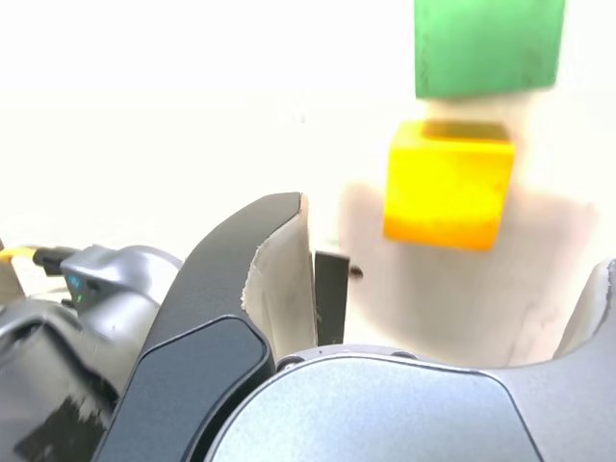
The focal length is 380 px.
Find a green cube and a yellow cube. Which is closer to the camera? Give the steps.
Green cube: pixel (489, 46), depth: about 10.8 cm
Yellow cube: pixel (448, 182), depth: about 13.0 cm
Comparison: 10.8 < 13.0
Answer: green cube
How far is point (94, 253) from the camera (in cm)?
26.4
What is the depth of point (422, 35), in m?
0.112
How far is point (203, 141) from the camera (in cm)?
20.4
